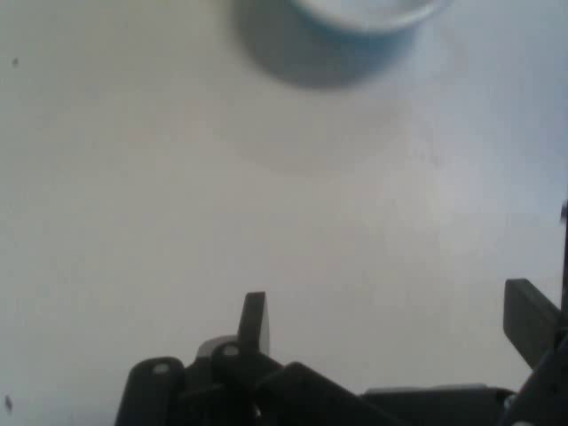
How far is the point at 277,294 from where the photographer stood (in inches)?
14.61

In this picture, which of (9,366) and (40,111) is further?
(40,111)

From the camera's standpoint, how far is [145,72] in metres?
0.40

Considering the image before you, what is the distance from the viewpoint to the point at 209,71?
40.9 centimetres

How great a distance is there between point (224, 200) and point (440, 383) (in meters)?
0.20

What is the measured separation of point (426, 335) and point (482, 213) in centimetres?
9.7

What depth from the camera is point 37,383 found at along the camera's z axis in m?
0.35

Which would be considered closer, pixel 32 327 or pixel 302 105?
pixel 32 327

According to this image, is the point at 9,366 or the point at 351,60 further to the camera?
the point at 351,60

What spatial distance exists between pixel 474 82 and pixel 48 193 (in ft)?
1.05

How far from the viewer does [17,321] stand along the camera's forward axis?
362mm

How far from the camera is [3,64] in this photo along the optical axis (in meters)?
0.41

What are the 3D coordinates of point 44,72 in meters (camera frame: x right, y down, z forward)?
(-0.179, -0.105, 0.404)

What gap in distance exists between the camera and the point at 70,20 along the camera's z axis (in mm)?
412

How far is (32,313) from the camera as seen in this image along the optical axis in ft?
1.19

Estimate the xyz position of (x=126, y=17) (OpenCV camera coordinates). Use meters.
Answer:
(-0.121, -0.150, 0.415)

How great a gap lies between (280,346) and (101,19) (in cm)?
27.9

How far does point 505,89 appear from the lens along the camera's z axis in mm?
404

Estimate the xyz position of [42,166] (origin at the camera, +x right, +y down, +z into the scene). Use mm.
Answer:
(-171, -32, 383)

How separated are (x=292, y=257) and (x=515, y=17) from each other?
254 mm

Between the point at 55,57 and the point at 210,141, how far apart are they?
134 millimetres
